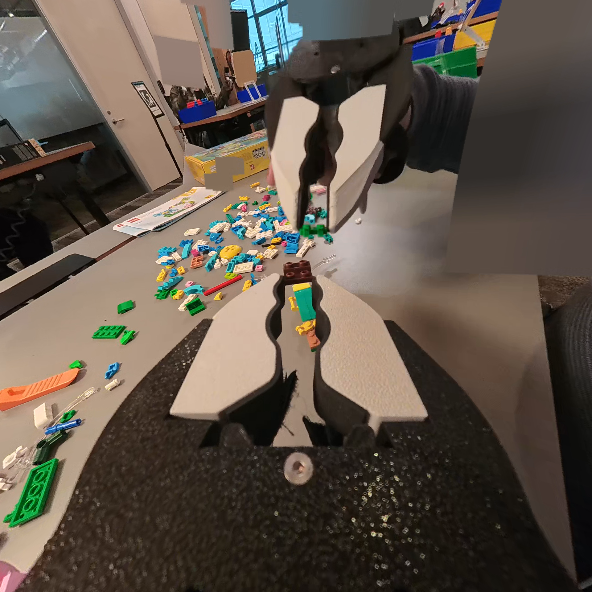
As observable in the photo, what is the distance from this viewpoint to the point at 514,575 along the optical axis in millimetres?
38

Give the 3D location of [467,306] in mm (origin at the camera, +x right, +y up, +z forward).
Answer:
(138, -8, 200)

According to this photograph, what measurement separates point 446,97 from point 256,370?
26.2 centimetres

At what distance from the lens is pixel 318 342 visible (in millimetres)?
197

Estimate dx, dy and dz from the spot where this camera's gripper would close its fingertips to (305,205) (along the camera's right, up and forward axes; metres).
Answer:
(0.005, 0.046, 0.009)

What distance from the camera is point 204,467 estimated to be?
0.049 meters

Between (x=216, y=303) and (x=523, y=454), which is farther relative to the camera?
(x=216, y=303)

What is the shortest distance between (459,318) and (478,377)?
5.0cm

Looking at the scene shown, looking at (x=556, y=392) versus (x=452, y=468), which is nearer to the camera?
(x=452, y=468)

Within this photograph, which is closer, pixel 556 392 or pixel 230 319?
pixel 230 319

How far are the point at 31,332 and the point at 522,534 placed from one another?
453 millimetres

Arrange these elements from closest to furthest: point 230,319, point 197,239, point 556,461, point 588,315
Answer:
point 230,319 → point 556,461 → point 588,315 → point 197,239

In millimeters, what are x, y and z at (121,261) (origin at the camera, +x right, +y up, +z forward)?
(-287, 57, 409)

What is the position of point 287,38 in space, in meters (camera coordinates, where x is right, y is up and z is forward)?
(-0.144, 4.373, 4.216)

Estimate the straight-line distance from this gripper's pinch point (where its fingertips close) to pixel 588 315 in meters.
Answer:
0.213

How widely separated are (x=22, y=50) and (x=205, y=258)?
4208 millimetres

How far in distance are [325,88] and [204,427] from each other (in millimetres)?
204

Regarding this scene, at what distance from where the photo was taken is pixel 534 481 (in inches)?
4.65

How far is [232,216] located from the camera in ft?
1.437

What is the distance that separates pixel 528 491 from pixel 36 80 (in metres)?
4.503

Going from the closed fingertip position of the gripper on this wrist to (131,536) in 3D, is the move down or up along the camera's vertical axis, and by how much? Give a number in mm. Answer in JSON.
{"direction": "down", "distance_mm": 49}

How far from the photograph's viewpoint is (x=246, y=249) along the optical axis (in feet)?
1.152

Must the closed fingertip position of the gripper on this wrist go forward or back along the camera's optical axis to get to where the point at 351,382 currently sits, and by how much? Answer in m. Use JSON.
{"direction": "back", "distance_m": 0.073}

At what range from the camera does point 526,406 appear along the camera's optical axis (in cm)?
14.1

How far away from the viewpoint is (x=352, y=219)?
34.7 cm

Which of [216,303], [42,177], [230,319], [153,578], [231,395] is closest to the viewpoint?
[153,578]

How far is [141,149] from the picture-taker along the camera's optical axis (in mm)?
3570
